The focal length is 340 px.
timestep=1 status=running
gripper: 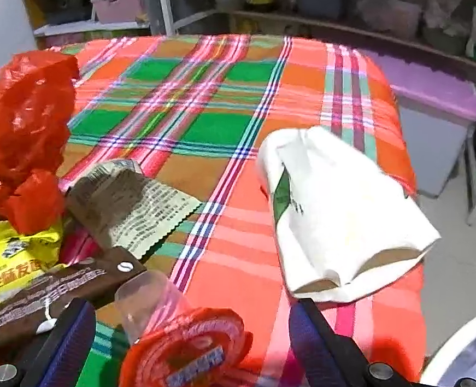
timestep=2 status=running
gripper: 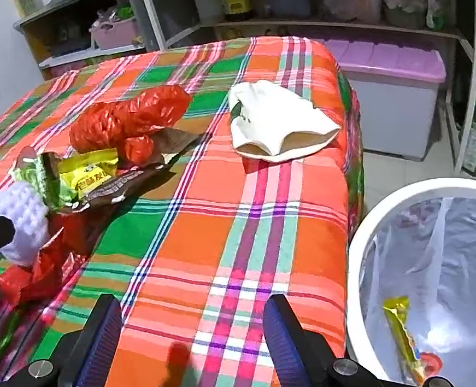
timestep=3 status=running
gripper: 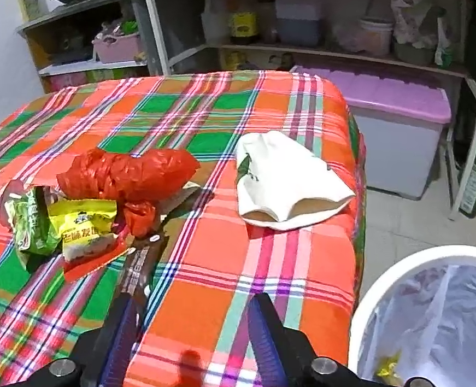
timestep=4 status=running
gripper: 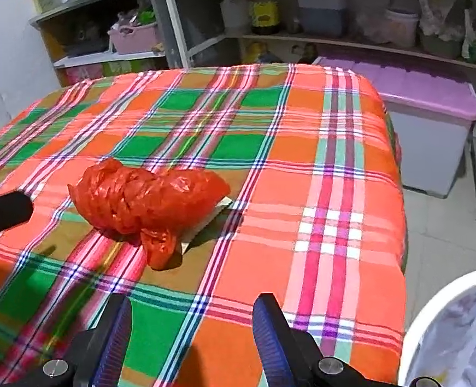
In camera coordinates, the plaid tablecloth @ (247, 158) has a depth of 29.8 cm.
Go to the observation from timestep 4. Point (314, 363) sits 7.9 cm from the camera.
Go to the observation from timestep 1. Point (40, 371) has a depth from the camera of 6.5 cm.
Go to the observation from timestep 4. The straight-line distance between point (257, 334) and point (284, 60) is 127.2 cm.
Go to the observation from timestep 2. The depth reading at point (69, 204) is 22.9 cm.
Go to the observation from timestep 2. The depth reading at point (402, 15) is 91.4 cm.
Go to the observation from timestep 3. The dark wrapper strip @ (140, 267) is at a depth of 21.3 cm.
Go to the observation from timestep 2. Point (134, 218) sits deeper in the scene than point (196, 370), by 9.4 cm.
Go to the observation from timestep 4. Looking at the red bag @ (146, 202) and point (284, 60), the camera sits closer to the red bag @ (146, 202).
